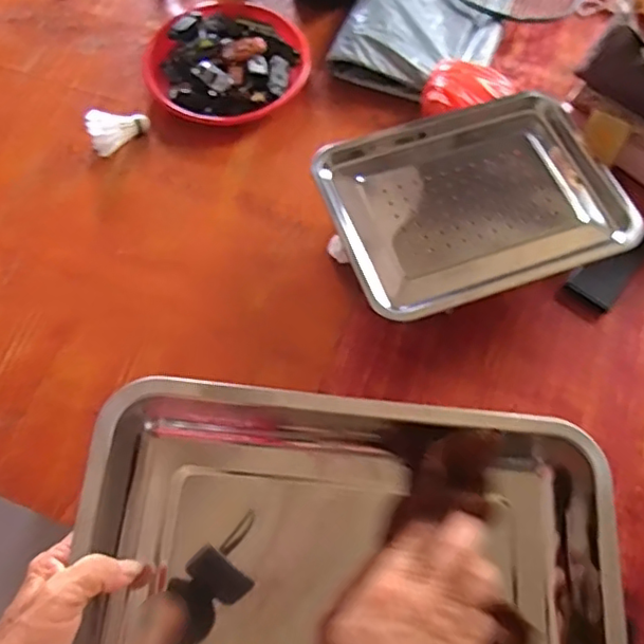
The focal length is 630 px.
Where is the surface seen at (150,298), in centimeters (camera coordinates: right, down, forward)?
(-22.8, -3.1, 82.7)

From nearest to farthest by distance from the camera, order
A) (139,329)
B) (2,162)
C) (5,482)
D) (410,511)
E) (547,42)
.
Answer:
(410,511), (5,482), (139,329), (2,162), (547,42)

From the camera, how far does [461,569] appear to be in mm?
397

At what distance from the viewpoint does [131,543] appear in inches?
16.97

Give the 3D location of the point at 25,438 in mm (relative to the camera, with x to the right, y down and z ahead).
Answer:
(-350, 138, 730)

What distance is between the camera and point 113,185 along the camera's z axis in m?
0.906

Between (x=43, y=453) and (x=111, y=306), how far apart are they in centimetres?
20.2

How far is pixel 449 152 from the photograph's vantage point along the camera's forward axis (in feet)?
2.724

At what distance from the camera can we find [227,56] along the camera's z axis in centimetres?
95.9

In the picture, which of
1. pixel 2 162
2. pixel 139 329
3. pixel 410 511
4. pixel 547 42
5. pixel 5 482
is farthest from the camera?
pixel 547 42

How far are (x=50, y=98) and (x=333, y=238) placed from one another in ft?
1.709

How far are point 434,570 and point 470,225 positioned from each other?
0.484 metres

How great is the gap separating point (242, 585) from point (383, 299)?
1.311 ft

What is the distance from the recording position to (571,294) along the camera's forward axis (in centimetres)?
84.3

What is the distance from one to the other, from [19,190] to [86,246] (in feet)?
0.520

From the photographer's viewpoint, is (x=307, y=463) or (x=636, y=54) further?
(x=307, y=463)

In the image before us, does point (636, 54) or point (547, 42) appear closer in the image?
point (636, 54)

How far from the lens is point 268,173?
92.2cm

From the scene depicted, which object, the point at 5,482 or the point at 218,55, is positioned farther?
the point at 218,55

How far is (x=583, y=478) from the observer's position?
1.464ft

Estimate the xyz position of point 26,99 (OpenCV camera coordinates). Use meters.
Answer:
(-0.466, -0.351, 0.973)

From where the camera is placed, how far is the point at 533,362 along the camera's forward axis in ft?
2.629

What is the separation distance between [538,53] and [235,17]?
0.492 meters
